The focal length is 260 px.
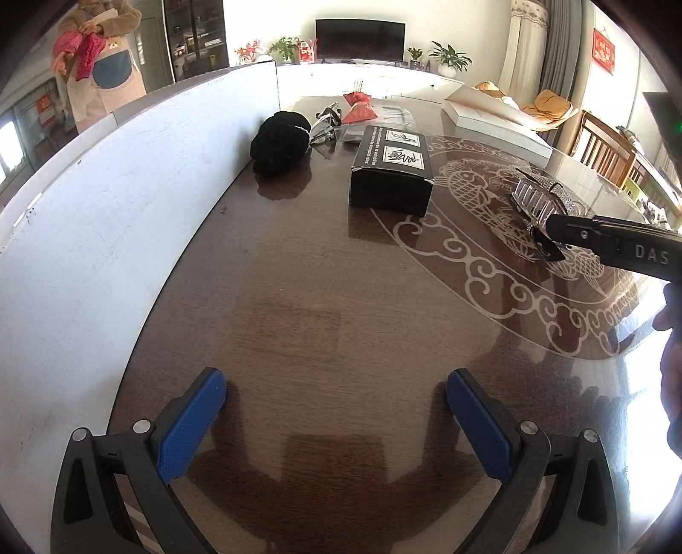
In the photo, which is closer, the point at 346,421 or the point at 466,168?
the point at 346,421

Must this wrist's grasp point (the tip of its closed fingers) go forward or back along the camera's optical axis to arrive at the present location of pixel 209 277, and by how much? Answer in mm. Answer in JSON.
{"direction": "forward", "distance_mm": 19}

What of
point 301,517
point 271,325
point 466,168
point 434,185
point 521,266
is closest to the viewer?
point 301,517

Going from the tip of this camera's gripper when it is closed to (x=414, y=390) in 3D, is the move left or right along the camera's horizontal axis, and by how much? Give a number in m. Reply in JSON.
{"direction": "right", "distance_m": 0.038}

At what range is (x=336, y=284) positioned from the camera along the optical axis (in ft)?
0.479

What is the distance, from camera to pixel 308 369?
4.65 inches

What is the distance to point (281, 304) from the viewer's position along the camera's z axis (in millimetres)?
138

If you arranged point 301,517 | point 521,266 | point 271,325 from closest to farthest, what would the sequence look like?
point 301,517
point 271,325
point 521,266

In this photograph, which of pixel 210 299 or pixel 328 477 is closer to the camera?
pixel 328 477

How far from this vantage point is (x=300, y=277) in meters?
0.149

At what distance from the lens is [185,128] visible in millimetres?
127

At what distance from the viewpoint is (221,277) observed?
0.150m

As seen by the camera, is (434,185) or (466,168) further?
(466,168)

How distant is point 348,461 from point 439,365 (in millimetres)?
62

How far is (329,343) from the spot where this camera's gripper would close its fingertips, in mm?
12

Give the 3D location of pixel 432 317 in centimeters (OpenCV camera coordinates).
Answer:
(5.3, 1.2, 13.3)

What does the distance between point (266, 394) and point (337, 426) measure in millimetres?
35

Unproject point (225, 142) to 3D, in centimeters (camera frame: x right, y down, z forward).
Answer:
(-9.2, -13.0, 18.3)

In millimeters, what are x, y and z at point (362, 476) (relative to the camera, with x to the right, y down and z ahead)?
(12, 75, 90)

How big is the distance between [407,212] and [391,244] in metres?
0.036

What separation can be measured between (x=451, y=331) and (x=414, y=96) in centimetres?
288.9

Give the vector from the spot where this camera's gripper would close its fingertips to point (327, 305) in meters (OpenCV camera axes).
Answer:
(-0.003, -0.029, 0.008)

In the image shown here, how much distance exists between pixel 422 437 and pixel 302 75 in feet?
9.999

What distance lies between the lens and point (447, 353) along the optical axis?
0.397 ft

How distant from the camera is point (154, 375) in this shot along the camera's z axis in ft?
0.369

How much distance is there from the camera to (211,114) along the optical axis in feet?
0.490

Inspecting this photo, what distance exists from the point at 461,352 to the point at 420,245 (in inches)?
2.99
